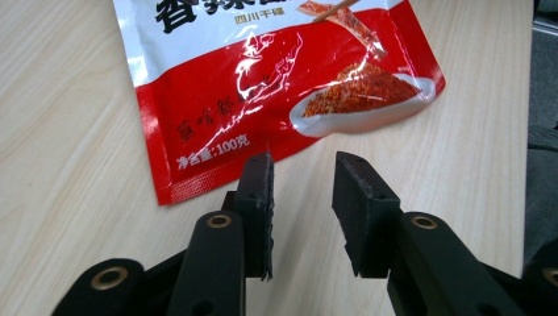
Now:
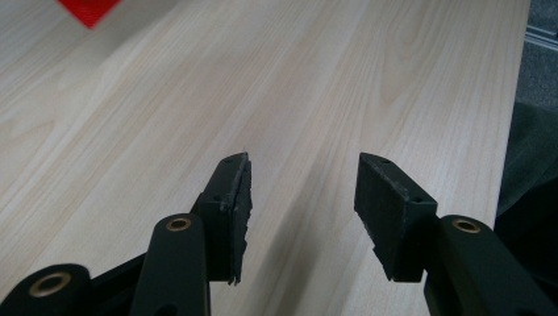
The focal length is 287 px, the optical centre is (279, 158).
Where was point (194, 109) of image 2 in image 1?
[144, 253]
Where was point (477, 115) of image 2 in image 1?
[484, 223]
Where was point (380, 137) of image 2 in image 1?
hidden
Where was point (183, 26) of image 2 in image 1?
[124, 129]
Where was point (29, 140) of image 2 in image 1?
out of view
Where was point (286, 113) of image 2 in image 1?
hidden
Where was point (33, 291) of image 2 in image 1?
on the gripper
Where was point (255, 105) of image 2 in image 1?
hidden
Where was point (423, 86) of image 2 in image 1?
[418, 188]
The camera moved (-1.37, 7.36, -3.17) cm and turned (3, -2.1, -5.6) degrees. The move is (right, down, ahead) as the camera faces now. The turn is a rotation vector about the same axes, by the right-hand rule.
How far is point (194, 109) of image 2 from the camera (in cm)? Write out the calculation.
Same point in image 1: (144, 253)
Lens distortion: small
Without the rotation = (144, 253) rotated by (-3, 2.1, 5.6) degrees = (145, 255)
Parallax in y = 255 - 109 = 146 px
Pixels from centre = 255 - 158 = 97 px
Depth = (focal length × move down - pixels from centre × move ahead) / parallax = (287 × 7.36 - 97 × (-3.17)) / 146 = (2112.32 - (-307.49)) / 146 = 2419.81 / 146 = 16.6 cm
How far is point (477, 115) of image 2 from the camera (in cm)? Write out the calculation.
Same point in image 1: (484, 223)
Lens distortion: small
Without the rotation = (484, 223) rotated by (-3, 2.1, 5.6) degrees = (495, 262)
Parallax in y = 262 - 115 = 147 px
Pixels from centre = 262 - 158 = 104 px
Depth = (focal length × move down - pixels from centre × move ahead) / parallax = (287 × 7.36 - 104 × (-3.17)) / 147 = (2112.32 - (-329.68)) / 147 = 2442 / 147 = 16.6 cm
